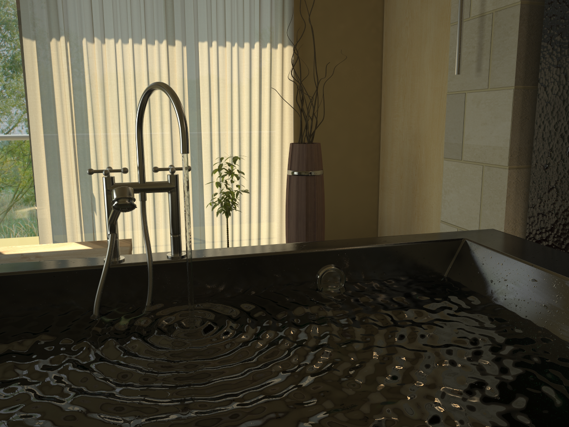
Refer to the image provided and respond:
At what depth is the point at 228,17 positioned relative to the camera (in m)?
3.34

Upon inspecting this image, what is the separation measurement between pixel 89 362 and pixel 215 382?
28cm

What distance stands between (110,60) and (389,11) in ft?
6.47

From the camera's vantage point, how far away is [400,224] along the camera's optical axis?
3.54 metres

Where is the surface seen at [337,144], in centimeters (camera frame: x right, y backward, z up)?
(40, -372, 46)

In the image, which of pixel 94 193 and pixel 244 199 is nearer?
pixel 94 193

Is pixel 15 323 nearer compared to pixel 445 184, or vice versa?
pixel 15 323

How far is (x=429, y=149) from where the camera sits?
3119 millimetres

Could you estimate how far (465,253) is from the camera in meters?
1.50

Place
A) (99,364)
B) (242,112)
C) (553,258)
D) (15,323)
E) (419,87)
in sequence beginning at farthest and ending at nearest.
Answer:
1. (242,112)
2. (419,87)
3. (553,258)
4. (15,323)
5. (99,364)

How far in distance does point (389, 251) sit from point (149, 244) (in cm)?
69

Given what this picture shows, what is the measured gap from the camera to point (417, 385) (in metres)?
0.91

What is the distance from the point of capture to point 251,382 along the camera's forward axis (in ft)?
3.04

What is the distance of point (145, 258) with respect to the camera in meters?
1.34

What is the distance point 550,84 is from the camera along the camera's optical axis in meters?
1.74

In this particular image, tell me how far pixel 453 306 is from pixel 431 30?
88.3 inches

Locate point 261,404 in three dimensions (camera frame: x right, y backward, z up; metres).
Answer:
(-0.04, -0.84, -0.34)

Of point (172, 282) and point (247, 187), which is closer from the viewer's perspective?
point (172, 282)

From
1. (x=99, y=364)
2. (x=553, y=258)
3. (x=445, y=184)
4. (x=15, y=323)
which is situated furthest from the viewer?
(x=445, y=184)

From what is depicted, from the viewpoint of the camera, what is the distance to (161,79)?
3286 millimetres

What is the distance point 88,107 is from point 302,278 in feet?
7.84

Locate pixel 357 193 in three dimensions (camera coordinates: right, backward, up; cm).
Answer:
(57, -382, 10)

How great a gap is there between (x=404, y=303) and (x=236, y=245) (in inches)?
94.3
